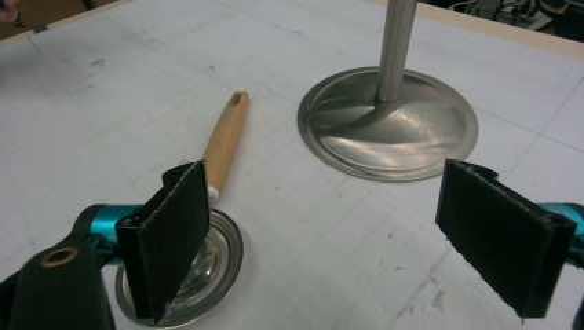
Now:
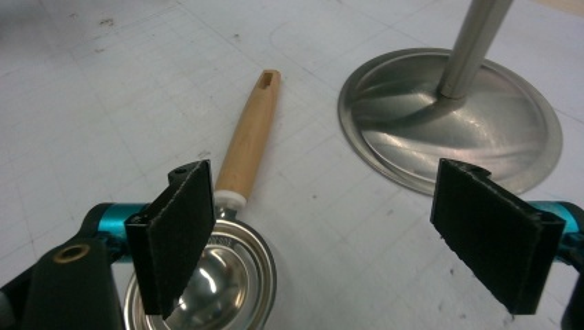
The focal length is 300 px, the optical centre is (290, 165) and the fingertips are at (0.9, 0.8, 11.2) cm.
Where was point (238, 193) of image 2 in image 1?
[212, 187]
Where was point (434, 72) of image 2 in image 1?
[373, 83]
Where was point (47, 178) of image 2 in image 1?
[46, 191]
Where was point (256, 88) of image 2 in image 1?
[228, 106]
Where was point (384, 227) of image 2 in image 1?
[335, 207]
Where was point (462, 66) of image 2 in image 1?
[389, 75]
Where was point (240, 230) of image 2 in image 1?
[215, 217]
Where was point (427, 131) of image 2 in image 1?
[371, 131]
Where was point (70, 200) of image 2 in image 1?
[67, 207]
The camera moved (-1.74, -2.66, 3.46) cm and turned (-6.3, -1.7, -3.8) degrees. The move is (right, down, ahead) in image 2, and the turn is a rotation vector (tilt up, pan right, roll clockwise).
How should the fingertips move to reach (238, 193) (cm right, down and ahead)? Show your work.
In image 1: (212, 187)
Lens distortion: small
Without the rotation = (212, 187) rotated by (6.3, 1.7, 3.8) degrees = (221, 149)
Parallax in y = 149 - 193 = -44 px
Pixels from centre = 149 - 165 = -16 px
Depth = (focal length * move down - pixels from centre * move ahead) / parallax = (300 * (-2.66) - (-16) * 3.46) / (-44) = (-798 - (-55.36)) / (-44) = -742.64 / (-44) = 16.9 cm
Right of the camera = (x - centre x) * depth / focal length = (238 - 290) * 16.9 / 300 = -2.9 cm
Down from the camera = (y - centre y) * depth / focal length = (193 - 165) * 16.9 / 300 = 1.6 cm
From the fingertips = (right, down, depth) - fingertips = (-2.9, 1.6, 16.9) - (0.9, 0.8, 11.2) = (-3.8, 0.8, 5.7) cm
Is that point where the fingertips would close? no
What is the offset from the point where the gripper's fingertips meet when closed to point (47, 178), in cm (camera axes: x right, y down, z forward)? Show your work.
In image 1: (46, 191)
Lens distortion: small
Without the rotation = (46, 191) rotated by (6.3, 1.7, 3.8) degrees = (60, 142)
Parallax in y = 142 - 178 = -36 px
Pixels from centre = 142 - 165 = -23 px
Depth = (focal length * move down - pixels from centre * move ahead) / parallax = (300 * (-2.66) - (-23) * 3.46) / (-36) = (-798 - (-79.58)) / (-36) = -718.42 / (-36) = 20.0 cm
Right of the camera: about -16.4 cm
Down from the camera: about 0.8 cm
From the fingertips = (right, down, depth) - fingertips = (-16.4, 0.8, 20.0) - (0.9, 0.8, 11.2) = (-17.3, 0.0, 8.8) cm
Is that point where the fingertips would close? no
